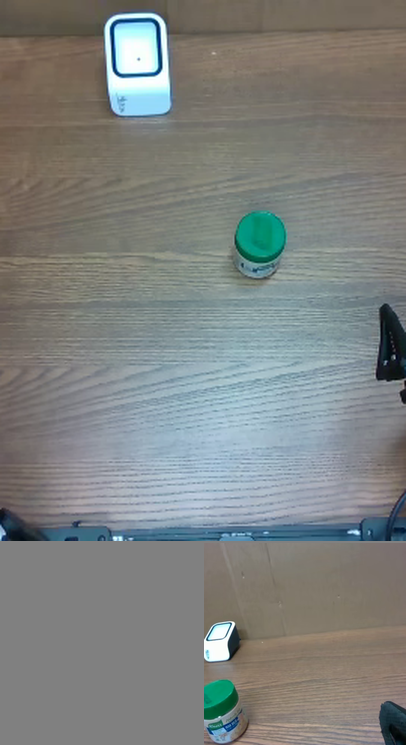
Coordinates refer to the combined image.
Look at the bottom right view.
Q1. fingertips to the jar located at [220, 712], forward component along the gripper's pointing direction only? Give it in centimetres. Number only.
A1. 12.9

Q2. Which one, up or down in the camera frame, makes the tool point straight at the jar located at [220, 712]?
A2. down

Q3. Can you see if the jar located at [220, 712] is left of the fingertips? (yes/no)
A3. Yes.

